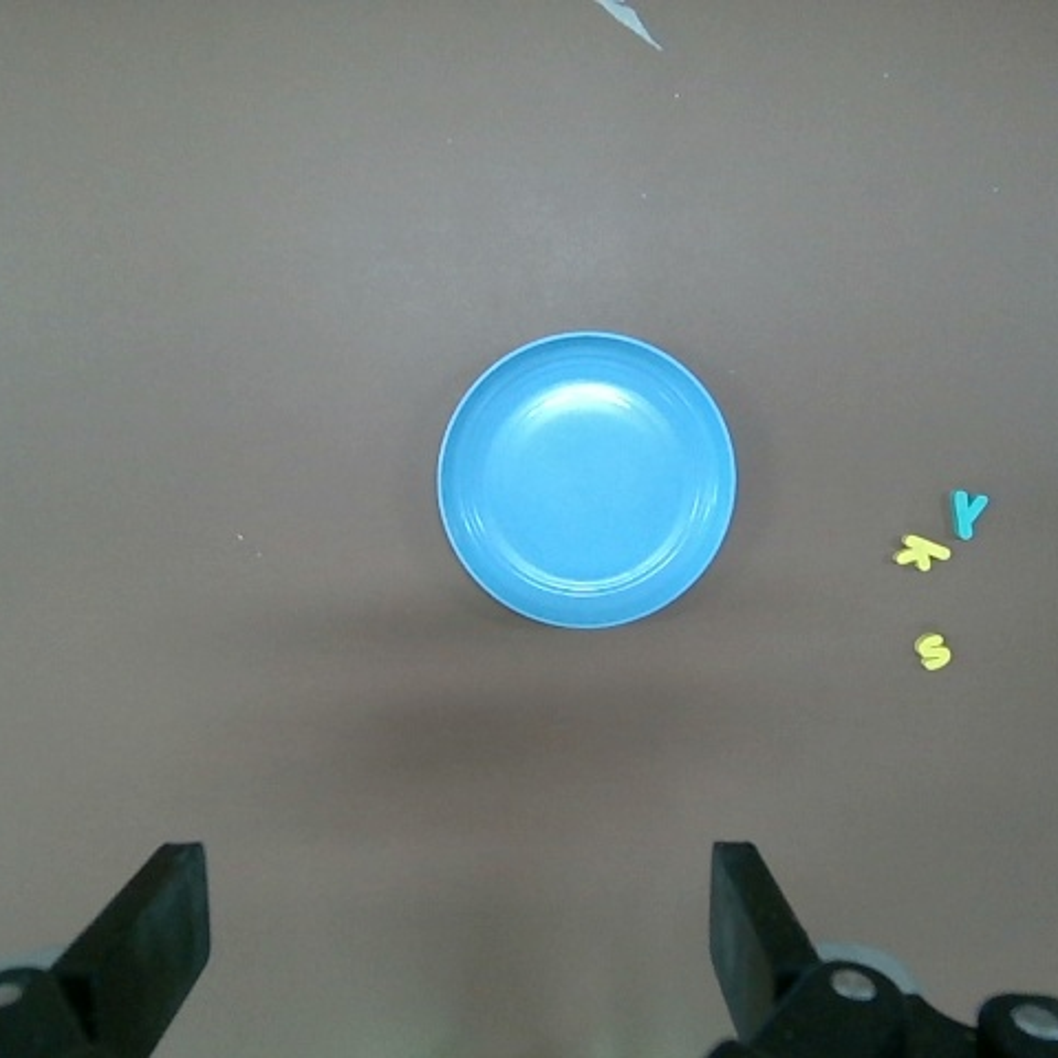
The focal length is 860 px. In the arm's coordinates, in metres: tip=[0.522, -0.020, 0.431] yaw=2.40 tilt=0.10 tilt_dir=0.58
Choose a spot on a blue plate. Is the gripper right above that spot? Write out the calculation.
Blue plate: pixel (585, 452)
Going straight down, the gripper lands at: (516, 511)
Offset right in the image ≈ 0.047 m
Offset up in the image ≈ 0.039 m
Image right, in the arm's axes = (cos(yaw), sin(yaw)) = (cos(2.40), sin(2.40)) = (-0.737, 0.675)
Image up, in the arm's axes = (-sin(yaw), cos(yaw)) = (-0.675, -0.737)
Move = offset right * image right + offset up * image up = 0.047 * (-0.737, 0.675) + 0.039 * (-0.675, -0.737) = (-0.061, 0.003) m
Target = tip + move = (0.522, -0.020) + (-0.061, 0.003) = (0.461, -0.017) m
Distance to move = sqrt((-0.061)^2 + 0.003^2) = 0.061 m
Lined up (within 0.02 m)? 0.061 >= 0.02, so no
